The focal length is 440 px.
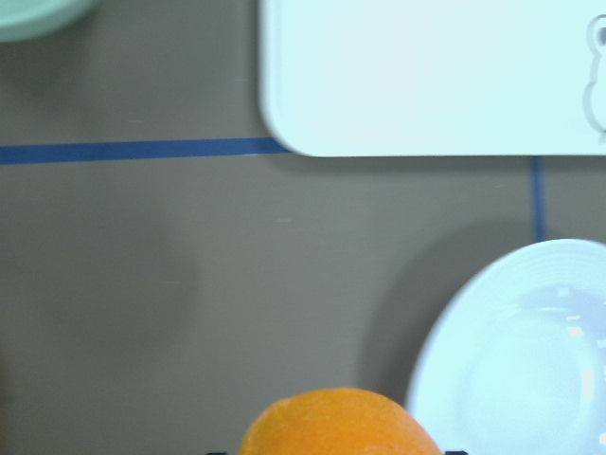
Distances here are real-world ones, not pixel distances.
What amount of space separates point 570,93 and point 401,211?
0.17 m

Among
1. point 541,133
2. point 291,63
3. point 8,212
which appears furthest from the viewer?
point 541,133

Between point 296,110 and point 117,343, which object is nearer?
point 117,343

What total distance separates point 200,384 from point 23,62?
0.678ft

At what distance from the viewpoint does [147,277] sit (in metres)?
0.26

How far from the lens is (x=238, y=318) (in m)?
0.27

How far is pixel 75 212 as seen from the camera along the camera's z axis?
245mm

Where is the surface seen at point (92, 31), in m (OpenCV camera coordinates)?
(-0.120, -0.112, 0.249)

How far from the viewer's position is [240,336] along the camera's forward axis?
267mm

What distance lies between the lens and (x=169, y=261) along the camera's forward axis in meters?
0.26

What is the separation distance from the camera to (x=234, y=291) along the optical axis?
26.7cm

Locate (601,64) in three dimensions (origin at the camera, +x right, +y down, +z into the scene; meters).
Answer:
(0.232, -0.128, 0.339)

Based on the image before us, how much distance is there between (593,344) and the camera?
308 millimetres

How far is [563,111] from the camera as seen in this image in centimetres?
32.8

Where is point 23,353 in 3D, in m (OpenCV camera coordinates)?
(-0.151, 0.067, 0.236)

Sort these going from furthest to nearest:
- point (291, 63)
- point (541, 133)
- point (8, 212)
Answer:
point (541, 133), point (291, 63), point (8, 212)

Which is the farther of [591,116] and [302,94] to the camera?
[591,116]

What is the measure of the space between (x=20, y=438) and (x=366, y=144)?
0.26 metres

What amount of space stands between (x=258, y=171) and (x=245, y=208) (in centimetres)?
2.4

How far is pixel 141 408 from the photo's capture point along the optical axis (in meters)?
0.25

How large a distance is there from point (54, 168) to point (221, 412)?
170 mm

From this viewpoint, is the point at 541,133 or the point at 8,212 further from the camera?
the point at 541,133

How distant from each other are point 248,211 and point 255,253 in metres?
0.03
